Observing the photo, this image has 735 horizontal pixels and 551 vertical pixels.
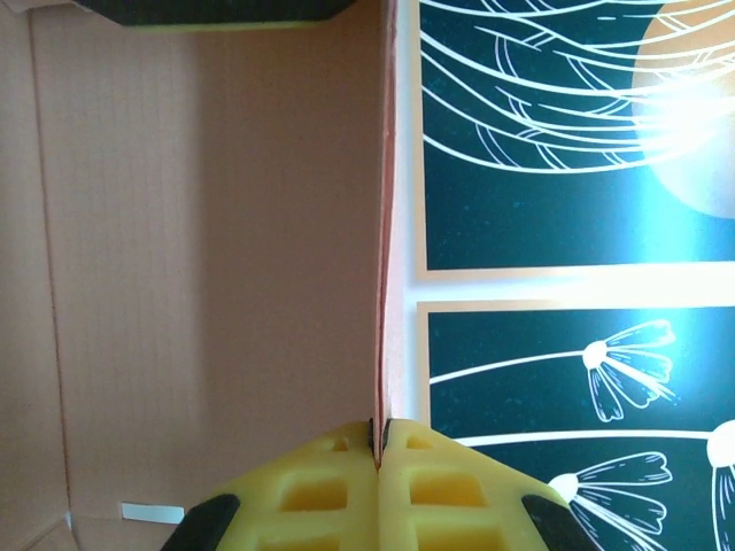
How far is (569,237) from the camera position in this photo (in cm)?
44.0

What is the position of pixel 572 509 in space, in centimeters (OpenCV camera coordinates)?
(21.6, 24.0, 47.2)

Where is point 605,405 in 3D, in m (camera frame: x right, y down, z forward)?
(0.241, 0.127, 0.455)

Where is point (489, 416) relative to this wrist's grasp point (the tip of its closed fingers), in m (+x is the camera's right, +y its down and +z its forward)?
(0.125, 0.106, 0.376)

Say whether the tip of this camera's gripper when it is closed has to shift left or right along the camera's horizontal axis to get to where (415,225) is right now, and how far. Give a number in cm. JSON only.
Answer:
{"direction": "right", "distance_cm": 4.6}

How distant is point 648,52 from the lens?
0.41 meters

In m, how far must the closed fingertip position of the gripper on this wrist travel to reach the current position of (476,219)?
0.38

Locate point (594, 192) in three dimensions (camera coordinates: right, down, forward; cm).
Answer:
(21.8, -8.5, 43.3)

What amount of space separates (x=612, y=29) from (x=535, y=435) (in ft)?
1.31

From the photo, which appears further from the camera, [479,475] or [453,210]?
[453,210]

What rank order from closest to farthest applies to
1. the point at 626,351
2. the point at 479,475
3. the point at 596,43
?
the point at 479,475
the point at 596,43
the point at 626,351

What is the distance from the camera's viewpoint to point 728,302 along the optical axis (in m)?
0.43

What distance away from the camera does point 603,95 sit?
0.42 meters

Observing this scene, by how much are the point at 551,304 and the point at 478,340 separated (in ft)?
0.26

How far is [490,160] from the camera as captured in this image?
0.44 meters

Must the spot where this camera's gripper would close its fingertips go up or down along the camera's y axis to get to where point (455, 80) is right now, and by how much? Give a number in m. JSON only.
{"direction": "up", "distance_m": 0.226}

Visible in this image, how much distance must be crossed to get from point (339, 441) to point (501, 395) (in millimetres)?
419

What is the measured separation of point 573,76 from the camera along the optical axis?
42.3 cm

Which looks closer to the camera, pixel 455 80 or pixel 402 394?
pixel 455 80

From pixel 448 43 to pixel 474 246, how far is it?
196 millimetres

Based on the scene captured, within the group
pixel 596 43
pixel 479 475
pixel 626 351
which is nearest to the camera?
pixel 479 475

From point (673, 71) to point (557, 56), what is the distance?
10.5cm

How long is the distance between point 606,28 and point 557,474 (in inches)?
17.32

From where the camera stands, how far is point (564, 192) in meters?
0.44

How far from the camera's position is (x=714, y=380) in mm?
441

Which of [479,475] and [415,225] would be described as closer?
[479,475]

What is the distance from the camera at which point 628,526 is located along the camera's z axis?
468 millimetres
